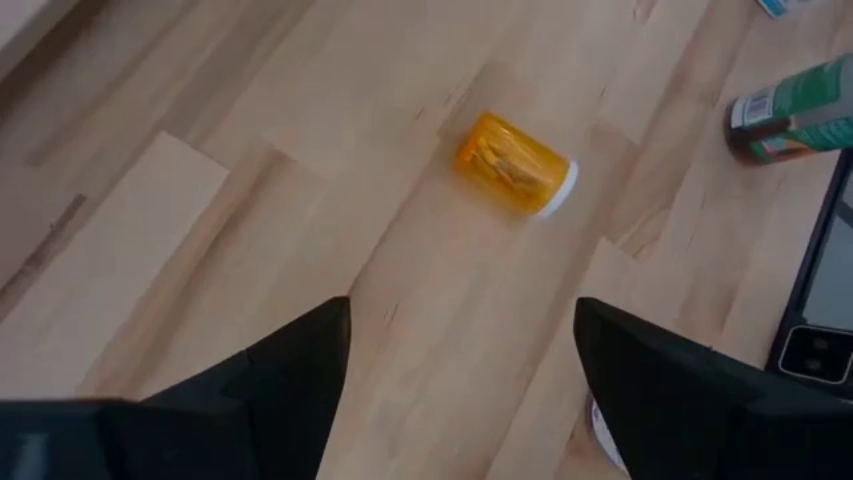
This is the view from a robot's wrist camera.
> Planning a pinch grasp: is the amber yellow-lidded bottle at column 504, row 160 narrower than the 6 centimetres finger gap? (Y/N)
Y
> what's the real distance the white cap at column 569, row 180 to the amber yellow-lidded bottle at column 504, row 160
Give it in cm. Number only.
4.1
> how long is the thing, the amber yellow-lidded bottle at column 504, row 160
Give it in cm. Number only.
6.9
